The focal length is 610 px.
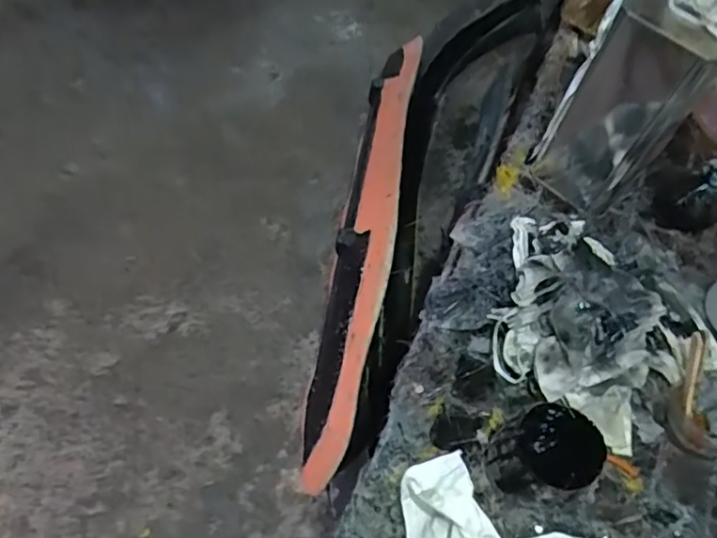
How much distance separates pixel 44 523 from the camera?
4.006ft

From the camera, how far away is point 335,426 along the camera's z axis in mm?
1181

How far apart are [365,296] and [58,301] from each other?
2.705ft

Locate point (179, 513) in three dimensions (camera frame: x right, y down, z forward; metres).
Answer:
(-0.364, 0.498, 1.249)

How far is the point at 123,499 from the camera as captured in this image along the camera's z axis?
125.0cm

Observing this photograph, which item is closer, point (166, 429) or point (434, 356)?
point (434, 356)

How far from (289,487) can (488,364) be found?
0.794 m

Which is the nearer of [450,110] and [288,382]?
[288,382]

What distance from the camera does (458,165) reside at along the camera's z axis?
71.14 inches

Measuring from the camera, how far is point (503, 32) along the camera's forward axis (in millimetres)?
1816

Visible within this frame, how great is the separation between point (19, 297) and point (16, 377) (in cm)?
22.2

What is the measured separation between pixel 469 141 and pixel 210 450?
1.205 metres

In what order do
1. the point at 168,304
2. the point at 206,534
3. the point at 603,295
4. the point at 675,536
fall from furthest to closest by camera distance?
the point at 168,304
the point at 206,534
the point at 603,295
the point at 675,536

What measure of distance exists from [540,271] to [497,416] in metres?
0.151

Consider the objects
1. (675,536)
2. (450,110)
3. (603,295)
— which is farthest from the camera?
(450,110)

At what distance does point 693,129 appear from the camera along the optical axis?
32.00 inches

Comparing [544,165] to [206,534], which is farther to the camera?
[206,534]

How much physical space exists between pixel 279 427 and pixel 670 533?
2.987ft

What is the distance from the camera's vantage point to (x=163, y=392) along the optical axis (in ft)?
4.570

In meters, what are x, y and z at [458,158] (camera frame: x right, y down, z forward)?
(0.300, -0.333, 1.841)

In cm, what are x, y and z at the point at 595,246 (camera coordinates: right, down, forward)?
(26.9, -2.5, 69.4)

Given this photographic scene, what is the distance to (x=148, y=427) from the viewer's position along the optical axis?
53.14 inches

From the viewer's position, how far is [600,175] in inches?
29.21
